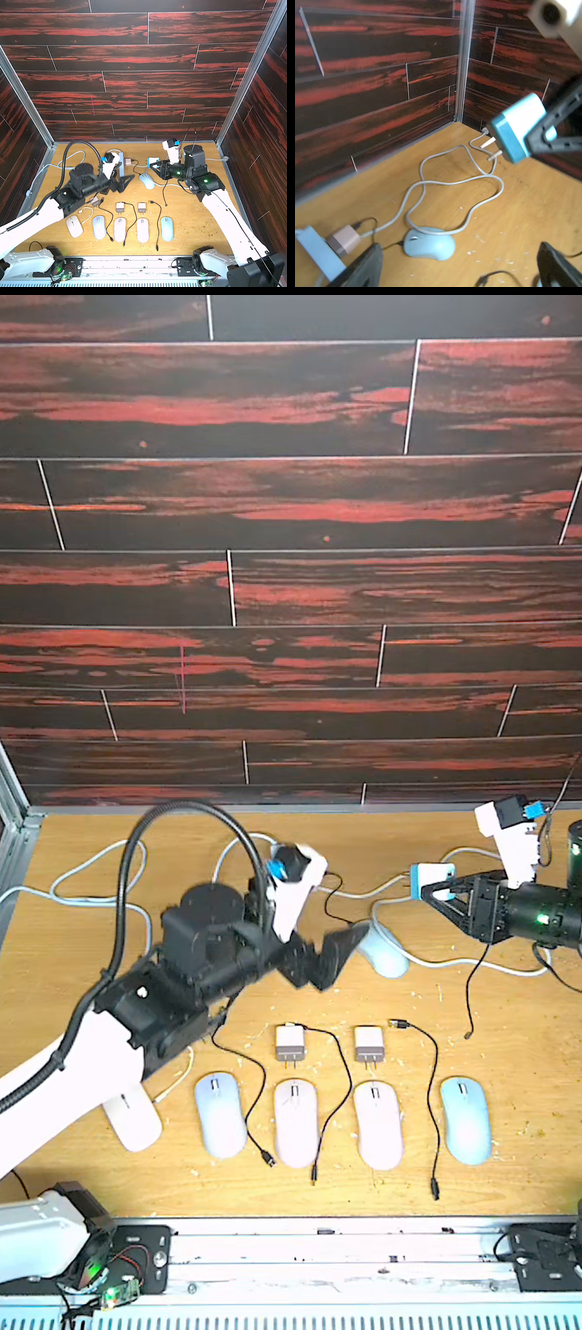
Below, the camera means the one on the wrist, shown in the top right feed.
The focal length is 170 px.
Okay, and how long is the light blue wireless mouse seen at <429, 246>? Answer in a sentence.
Measured end to end, the light blue wireless mouse seen at <429, 246> is approximately 4.4 inches.

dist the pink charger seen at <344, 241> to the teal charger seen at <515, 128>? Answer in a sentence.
The segment joining the pink charger seen at <344, 241> and the teal charger seen at <515, 128> has a length of 14.8 inches.

